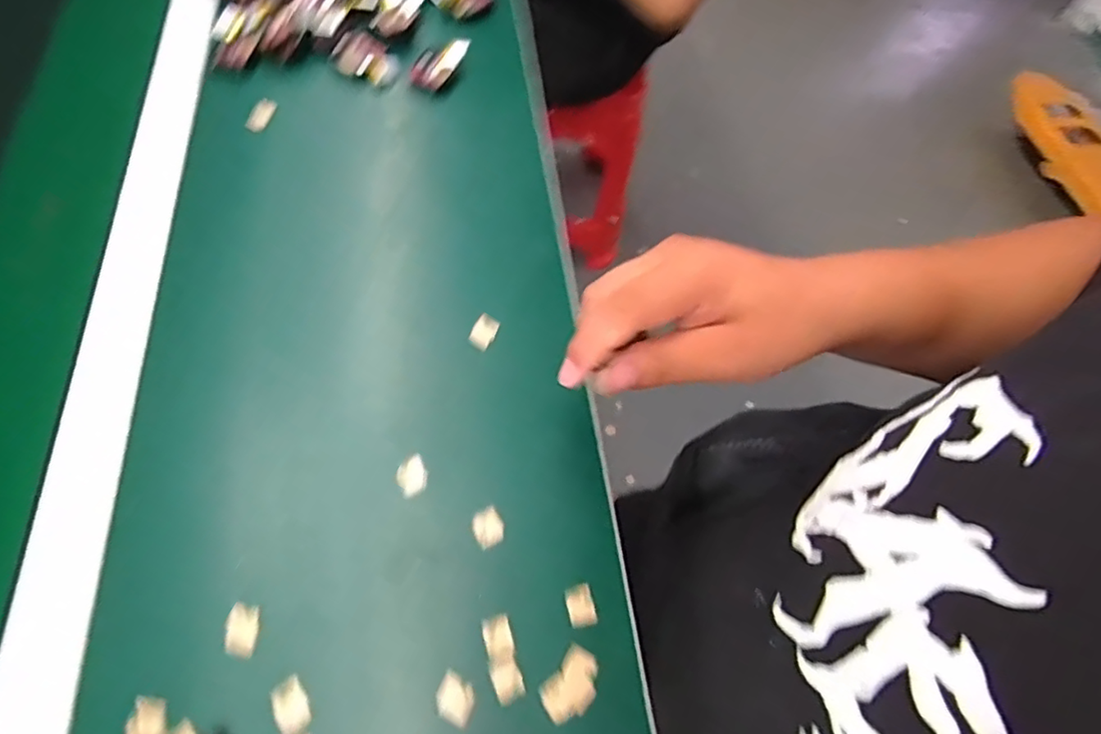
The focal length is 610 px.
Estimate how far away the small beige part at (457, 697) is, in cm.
32.4
